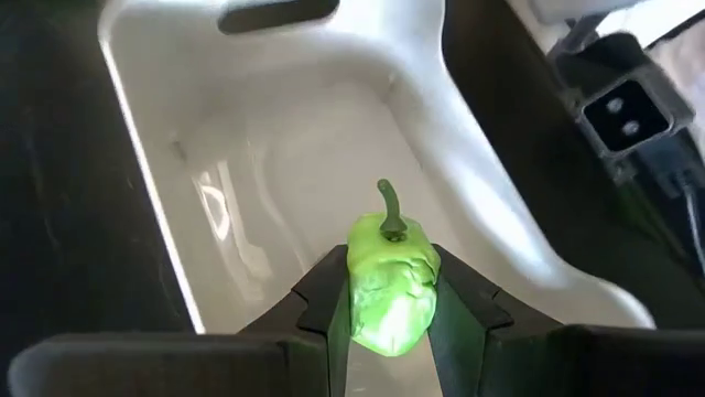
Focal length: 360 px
depth reading for the point at (x=17, y=259): 157 mm
depth reading for the small green pepper at (x=390, y=283): 85 mm
depth reading for the point at (x=432, y=104): 185 mm
depth reading for the point at (x=615, y=321): 132 mm
depth reading for the point at (x=83, y=169): 175 mm
depth reading for the point at (x=62, y=104): 182 mm
measured depth of the point at (x=356, y=121): 214 mm
the point at (x=250, y=315) depth (from camera): 168 mm
